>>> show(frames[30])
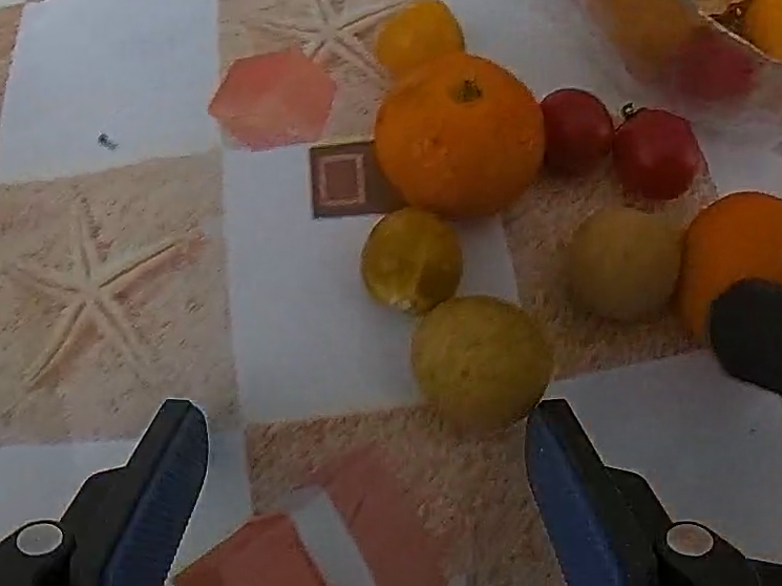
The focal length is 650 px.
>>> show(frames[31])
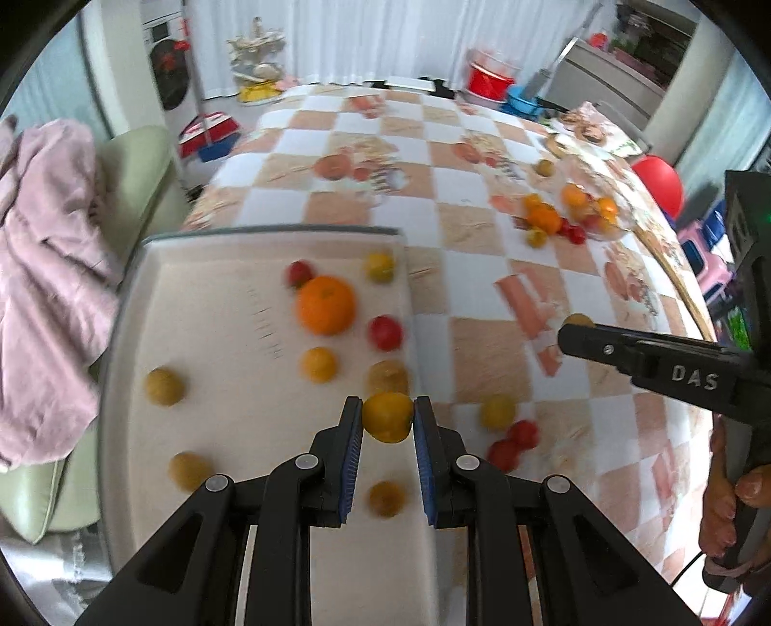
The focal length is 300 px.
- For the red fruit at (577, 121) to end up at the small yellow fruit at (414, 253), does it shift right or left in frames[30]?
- Left.
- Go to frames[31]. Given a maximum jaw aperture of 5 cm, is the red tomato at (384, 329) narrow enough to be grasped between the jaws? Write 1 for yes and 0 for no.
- 1
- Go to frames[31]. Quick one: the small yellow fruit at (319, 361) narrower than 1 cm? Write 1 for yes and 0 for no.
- 0
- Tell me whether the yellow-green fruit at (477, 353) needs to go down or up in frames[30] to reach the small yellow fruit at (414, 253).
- Up.
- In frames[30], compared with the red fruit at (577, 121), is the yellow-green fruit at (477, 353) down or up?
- Down.
